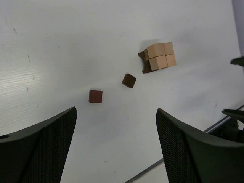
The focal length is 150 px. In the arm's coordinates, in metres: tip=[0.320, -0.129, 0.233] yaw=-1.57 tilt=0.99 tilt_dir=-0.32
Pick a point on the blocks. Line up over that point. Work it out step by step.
Blocks: at (95, 96)
Spot straight below the gripper: (79, 103)
Error right in the picture ≈ 0.037 m
Error up in the picture ≈ 0.016 m
Picture right, in the arm's axes = (cos(yaw), sin(yaw)) = (cos(-1.57), sin(-1.57)) = (0.001, -1.000)
Picture up, in the arm's axes = (-sin(yaw), cos(yaw)) = (1.000, 0.001)
Move = error right × picture right + error up × picture up = 0.037 × (0.001, -1.000) + 0.016 × (1.000, 0.001) = (0.016, -0.037) m
Goal = tip + move = (0.320, -0.129) + (0.016, -0.037) = (0.336, -0.166) m
Length of the move = √(0.016² + (-0.037)²) = 0.040 m
Lined up before the move (within 0.02 m)? 0.040 ≥ 0.02, so no
